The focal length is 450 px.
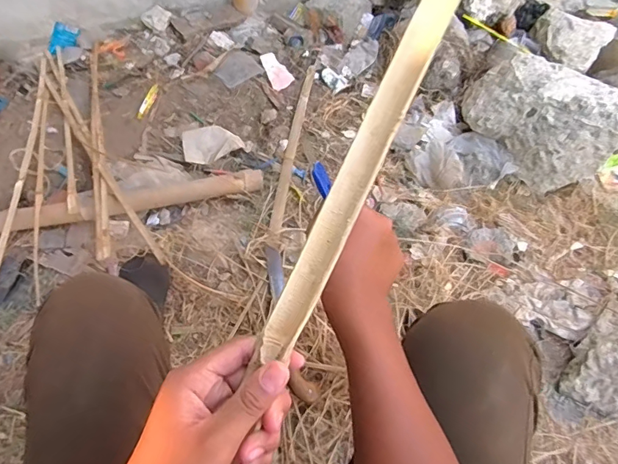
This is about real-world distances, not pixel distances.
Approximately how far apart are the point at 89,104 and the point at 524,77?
1092 millimetres

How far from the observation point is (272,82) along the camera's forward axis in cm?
127.4

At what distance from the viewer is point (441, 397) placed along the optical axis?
1.258 feet

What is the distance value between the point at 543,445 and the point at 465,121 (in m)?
0.745

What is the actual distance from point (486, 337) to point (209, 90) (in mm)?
1080

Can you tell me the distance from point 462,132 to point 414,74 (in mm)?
939

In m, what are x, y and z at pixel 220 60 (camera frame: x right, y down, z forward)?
(-0.267, -0.507, 1.309)

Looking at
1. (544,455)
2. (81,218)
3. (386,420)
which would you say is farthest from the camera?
(81,218)

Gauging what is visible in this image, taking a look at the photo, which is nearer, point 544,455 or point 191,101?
point 544,455

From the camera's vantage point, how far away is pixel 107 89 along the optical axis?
4.126ft

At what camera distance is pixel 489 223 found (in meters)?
1.041

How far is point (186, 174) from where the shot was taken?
106.7 centimetres

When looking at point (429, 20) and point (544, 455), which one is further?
point (544, 455)

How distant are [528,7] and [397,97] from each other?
1.283m

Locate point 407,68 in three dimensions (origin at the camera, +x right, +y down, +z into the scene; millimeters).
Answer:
(65, -110, 306)

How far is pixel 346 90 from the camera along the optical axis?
1292 mm

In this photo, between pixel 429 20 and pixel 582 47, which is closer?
pixel 429 20

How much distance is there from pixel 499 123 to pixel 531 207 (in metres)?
0.210

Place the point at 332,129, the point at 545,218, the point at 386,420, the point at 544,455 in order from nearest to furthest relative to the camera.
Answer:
the point at 386,420, the point at 544,455, the point at 545,218, the point at 332,129

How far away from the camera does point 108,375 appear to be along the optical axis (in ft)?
1.198

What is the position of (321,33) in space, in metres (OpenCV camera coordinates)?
(0.034, -0.606, 1.377)

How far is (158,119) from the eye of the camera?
118.9 centimetres

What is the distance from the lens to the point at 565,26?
48.14 inches
